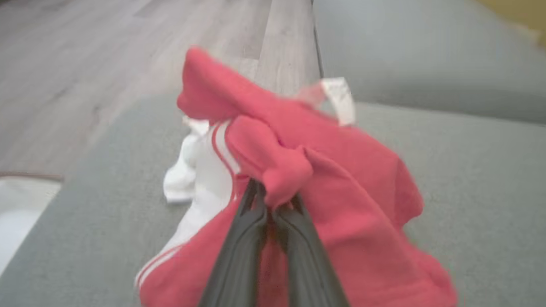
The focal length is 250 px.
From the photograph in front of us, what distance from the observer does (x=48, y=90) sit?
33.35 inches

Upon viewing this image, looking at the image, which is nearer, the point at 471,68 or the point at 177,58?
the point at 471,68

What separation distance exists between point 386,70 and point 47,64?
1.234 meters

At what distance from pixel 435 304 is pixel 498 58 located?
2.064 feet

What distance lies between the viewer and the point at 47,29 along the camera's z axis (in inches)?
44.80

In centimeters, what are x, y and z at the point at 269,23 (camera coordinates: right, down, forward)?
(-2.0, -74.8, 141.7)

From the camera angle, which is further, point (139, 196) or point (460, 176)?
point (460, 176)

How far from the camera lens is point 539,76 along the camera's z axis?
505 mm

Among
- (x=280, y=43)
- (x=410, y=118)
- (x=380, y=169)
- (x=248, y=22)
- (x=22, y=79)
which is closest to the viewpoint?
(x=380, y=169)

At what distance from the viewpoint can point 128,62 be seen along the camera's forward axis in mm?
1006

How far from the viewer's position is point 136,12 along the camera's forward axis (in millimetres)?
1349

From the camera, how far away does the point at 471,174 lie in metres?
0.244

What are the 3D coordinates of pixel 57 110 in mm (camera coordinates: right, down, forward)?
(-713, -143, 788)

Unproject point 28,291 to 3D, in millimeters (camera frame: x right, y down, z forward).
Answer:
(-170, 96, 158)

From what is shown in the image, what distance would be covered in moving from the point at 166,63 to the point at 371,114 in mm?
970

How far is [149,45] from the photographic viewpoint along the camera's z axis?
44.06 inches

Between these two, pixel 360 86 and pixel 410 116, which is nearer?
pixel 410 116

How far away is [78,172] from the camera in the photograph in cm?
23.1

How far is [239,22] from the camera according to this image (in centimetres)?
138.4

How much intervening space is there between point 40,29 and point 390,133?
1626 millimetres

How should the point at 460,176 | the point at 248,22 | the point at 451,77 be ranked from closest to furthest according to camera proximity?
the point at 460,176 → the point at 451,77 → the point at 248,22

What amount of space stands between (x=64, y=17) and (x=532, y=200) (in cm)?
183.9

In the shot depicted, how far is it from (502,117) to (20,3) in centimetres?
224.4
